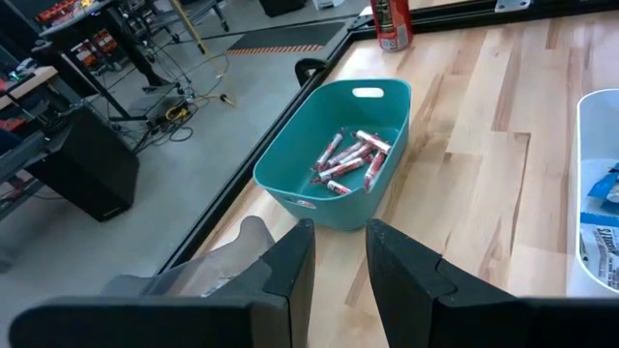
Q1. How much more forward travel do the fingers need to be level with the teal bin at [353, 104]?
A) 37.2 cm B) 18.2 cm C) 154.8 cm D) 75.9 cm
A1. A

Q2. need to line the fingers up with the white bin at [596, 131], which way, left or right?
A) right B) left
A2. A

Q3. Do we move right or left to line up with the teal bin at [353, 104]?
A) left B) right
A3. B

